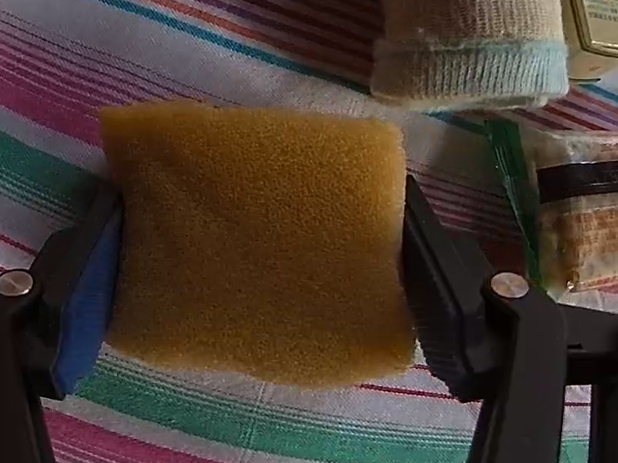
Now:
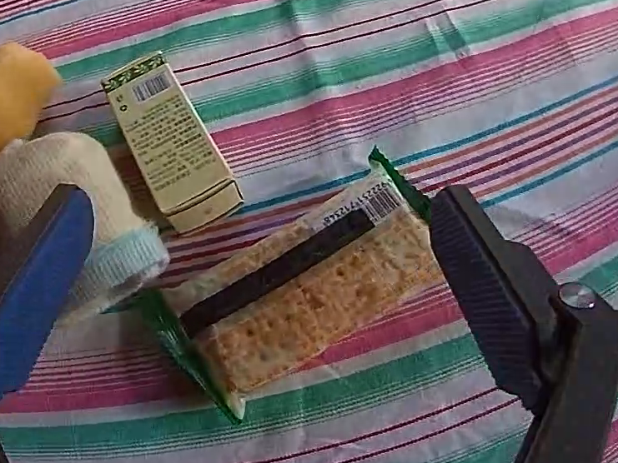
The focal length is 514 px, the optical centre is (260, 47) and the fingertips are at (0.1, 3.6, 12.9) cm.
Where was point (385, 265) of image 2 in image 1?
out of view
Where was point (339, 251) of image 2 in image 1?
out of view
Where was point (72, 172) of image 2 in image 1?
out of view
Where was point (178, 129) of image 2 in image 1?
out of view
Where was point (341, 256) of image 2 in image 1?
out of view
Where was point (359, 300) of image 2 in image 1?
out of view
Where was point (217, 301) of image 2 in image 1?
[589, 173]
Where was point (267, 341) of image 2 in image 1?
[615, 242]
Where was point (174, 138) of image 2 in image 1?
out of view
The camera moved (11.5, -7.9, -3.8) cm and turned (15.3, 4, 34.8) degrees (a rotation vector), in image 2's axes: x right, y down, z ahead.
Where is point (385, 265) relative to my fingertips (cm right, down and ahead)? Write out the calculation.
Match in image 1: out of view, so can't triangulate
Depth by eye ≈ 16.0 cm
Right of the camera ≈ 4.3 cm
Down from the camera ≈ 7.4 cm
Offset = (right, down, depth) − fingertips = (4.3, 7.4, 16.0) − (0.1, 3.6, 12.9) = (4.2, 3.8, 3.1) cm
Between the fingers? no
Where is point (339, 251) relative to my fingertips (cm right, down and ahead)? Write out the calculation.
Match in image 1: out of view, so can't triangulate
Depth by eye ≈ 16.6 cm
Right of the camera ≈ 2.7 cm
Down from the camera ≈ 7.0 cm
Offset = (right, down, depth) − fingertips = (2.7, 7.0, 16.6) − (0.1, 3.6, 12.9) = (2.6, 3.4, 3.7) cm
Between the fingers? no
